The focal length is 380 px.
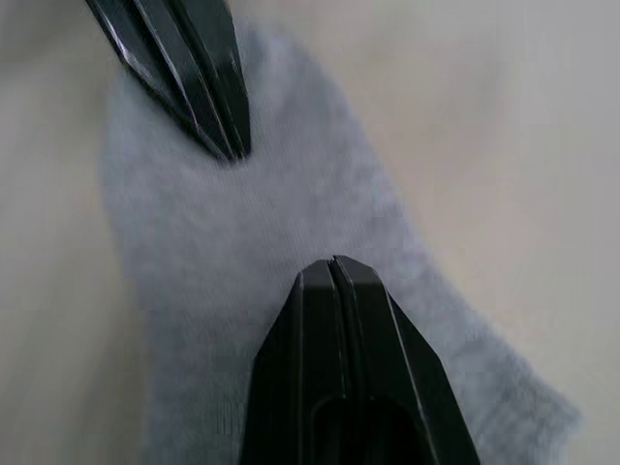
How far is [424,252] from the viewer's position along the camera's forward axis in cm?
10.1

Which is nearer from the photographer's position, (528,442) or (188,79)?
(528,442)

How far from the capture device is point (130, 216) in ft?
0.351

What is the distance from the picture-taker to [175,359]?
3.43 inches

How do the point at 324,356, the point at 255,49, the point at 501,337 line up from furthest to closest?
1. the point at 255,49
2. the point at 501,337
3. the point at 324,356

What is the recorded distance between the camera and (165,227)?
106 mm

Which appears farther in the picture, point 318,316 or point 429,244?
point 429,244

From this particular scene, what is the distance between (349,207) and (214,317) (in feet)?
0.156

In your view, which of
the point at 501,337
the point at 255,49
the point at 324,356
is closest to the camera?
the point at 324,356

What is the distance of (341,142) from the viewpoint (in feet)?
0.390

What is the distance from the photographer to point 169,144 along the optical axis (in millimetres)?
120

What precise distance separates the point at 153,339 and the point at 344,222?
0.189 feet

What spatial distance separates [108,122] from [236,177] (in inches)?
1.85

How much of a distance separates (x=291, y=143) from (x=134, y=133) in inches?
1.99

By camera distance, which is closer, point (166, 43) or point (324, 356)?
point (324, 356)

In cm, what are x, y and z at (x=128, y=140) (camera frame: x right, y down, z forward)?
(-5.7, -2.8, 11.9)

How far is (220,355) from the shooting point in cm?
8.8

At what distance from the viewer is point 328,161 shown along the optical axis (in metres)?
0.117

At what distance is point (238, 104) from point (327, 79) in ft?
0.113

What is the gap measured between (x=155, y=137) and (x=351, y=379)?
99 millimetres

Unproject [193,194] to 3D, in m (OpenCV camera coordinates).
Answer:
(-0.034, -0.010, 0.112)

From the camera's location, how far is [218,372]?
0.266 feet

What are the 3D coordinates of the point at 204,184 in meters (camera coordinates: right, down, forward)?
(-0.031, -0.014, 0.114)
